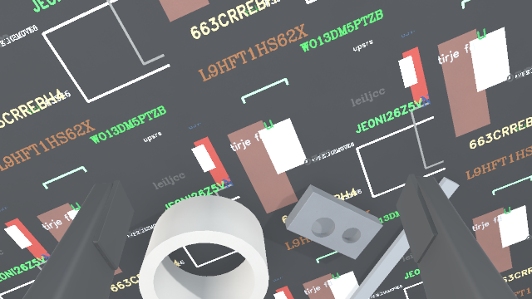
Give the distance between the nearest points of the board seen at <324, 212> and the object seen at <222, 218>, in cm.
2
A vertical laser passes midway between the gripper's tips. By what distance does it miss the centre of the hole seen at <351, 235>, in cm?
16
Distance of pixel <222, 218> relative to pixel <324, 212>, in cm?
9
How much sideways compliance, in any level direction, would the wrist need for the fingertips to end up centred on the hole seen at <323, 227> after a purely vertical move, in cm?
14
